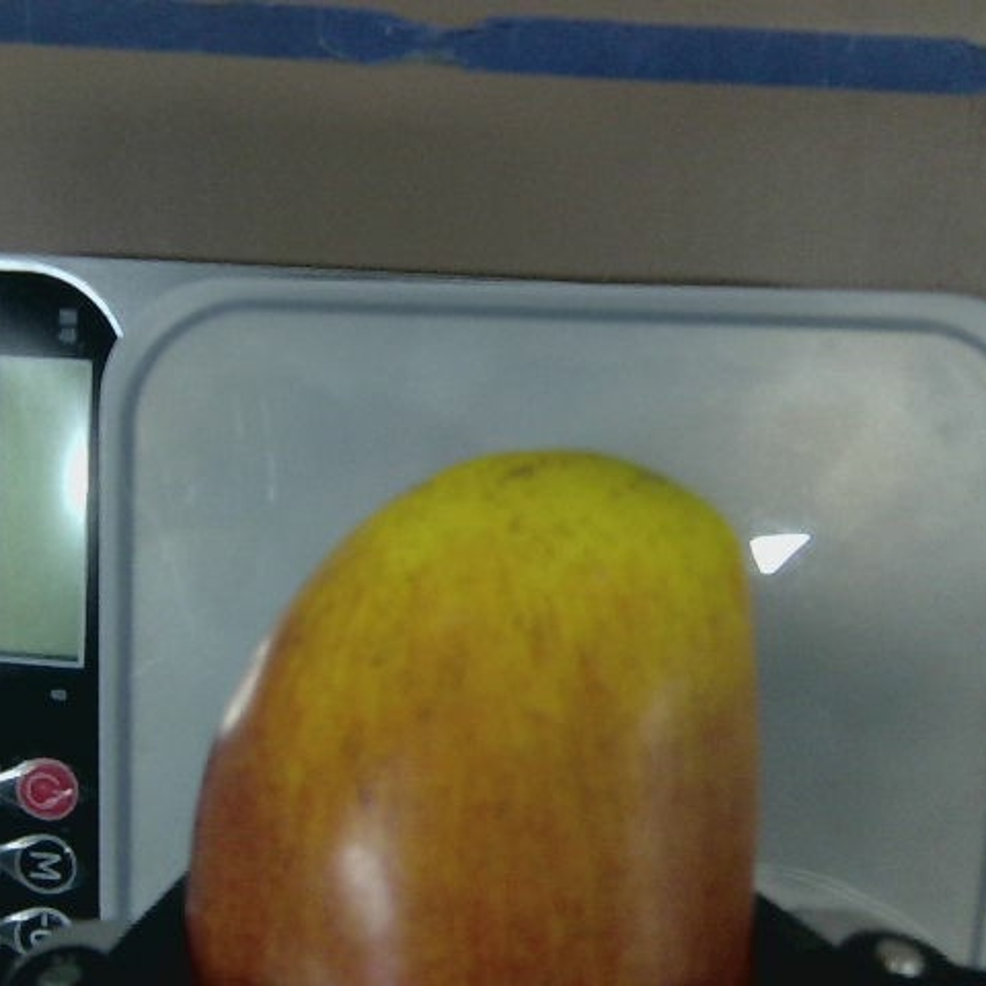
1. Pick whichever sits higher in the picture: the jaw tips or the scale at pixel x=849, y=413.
The scale at pixel x=849, y=413.
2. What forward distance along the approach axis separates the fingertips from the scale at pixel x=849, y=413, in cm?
About 1.8 cm.
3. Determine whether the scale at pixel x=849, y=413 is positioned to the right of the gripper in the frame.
Yes.
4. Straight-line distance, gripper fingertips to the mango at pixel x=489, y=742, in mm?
About 46 mm.
